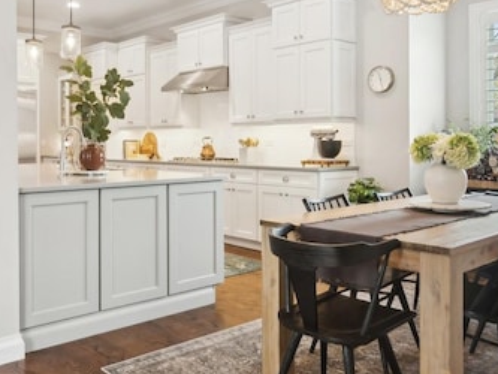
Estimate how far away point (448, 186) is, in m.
2.88
